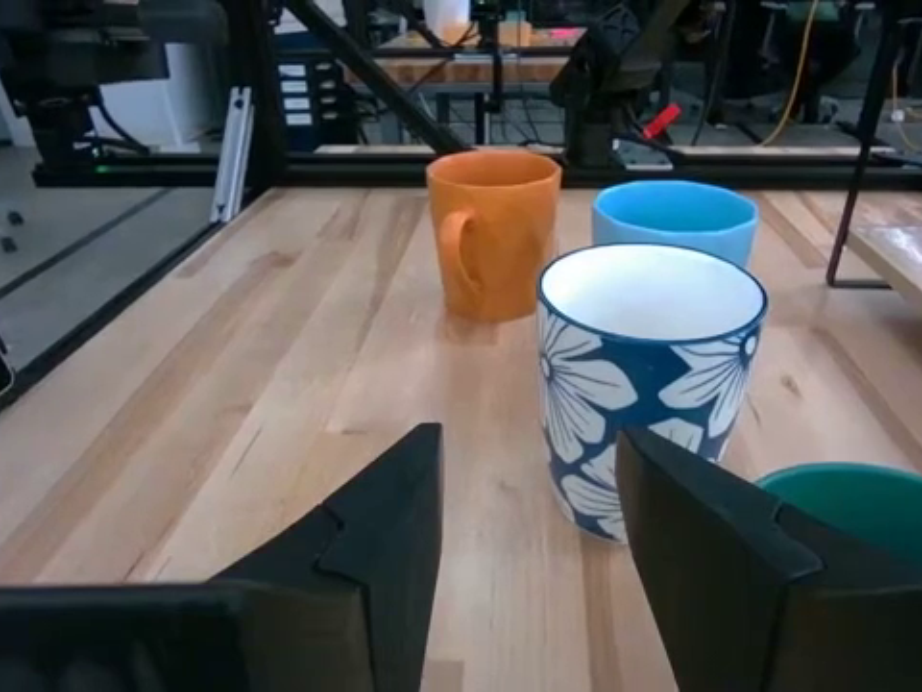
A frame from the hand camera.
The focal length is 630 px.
Question: Reading the scene left to right like a line of text, which comes first, the handle seen at <458, 220> or the green cup seen at <894, 508>?
Answer: the handle

Question: Suppose the light blue cup seen at <667, 212> is slid to the right in the camera's view while the gripper stays still. Relative to the gripper, is the light blue cup seen at <667, 212> moving away from it or toward it?
Answer: away from it

Question: Claim one: the handle seen at <458, 220> sits left of the green cup seen at <894, 508>. Claim two: the handle seen at <458, 220> sits right of the green cup seen at <894, 508>. Which claim is false, the first claim or the second claim?
Answer: the second claim

